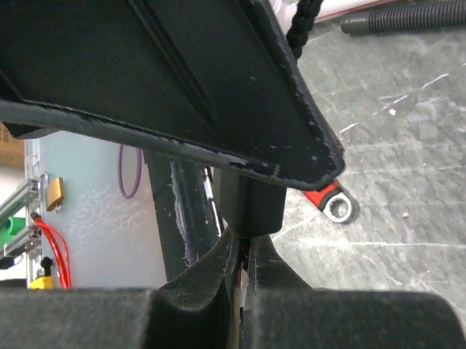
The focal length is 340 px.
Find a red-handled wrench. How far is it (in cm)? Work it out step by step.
Pixel: (328, 200)
Endpoints: (321, 210), (342, 189)
Span in the image = √((342 - 321)² + (210 - 189)²) = 30 px
Physical span ≈ 3.2 cm
Depth = focal length × physical span / span in the image = 340 × 3.2 / 30 = 36.3 cm
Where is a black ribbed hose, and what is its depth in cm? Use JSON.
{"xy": [411, 17], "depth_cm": 35.4}
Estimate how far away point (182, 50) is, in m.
0.078
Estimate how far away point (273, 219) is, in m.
0.116
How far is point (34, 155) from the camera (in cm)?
86.5
